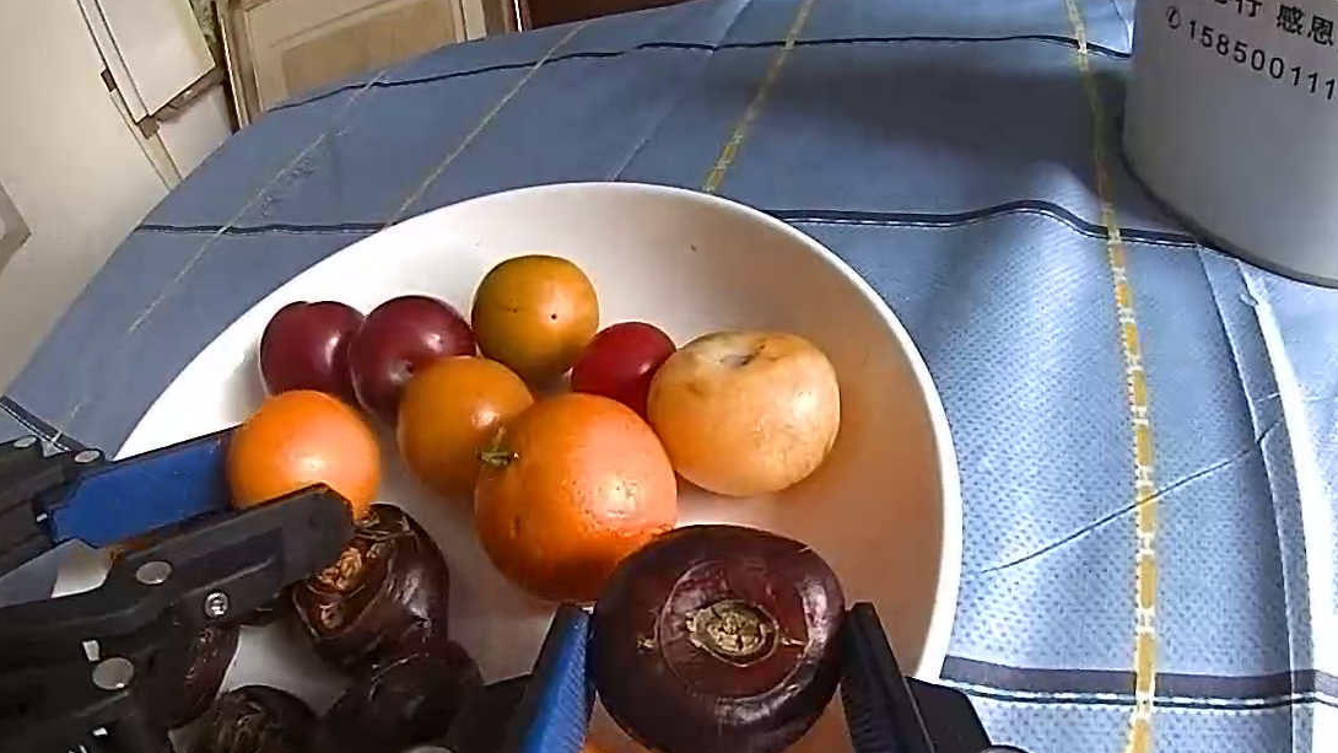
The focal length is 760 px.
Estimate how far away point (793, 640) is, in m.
0.11
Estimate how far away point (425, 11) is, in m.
0.96
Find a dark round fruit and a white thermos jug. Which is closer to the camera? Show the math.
Dark round fruit: pixel (717, 624), depth ≈ 11.3 cm
White thermos jug: pixel (1269, 14), depth ≈ 15.5 cm
Comparison: 11.3 < 15.5
Answer: dark round fruit
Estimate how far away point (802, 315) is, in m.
0.19
